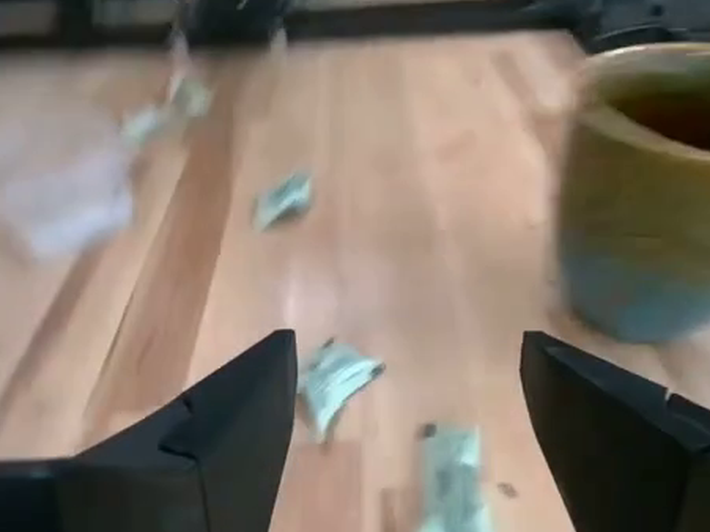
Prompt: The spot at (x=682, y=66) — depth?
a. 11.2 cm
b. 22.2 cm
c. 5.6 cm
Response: b.

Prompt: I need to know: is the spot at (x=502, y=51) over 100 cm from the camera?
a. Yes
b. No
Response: b.

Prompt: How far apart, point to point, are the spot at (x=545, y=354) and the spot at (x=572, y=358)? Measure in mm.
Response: 5 mm

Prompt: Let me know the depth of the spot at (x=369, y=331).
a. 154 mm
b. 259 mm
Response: b.

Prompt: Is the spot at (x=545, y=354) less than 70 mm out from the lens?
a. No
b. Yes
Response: a.

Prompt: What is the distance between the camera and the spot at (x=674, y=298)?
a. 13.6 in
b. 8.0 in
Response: b.

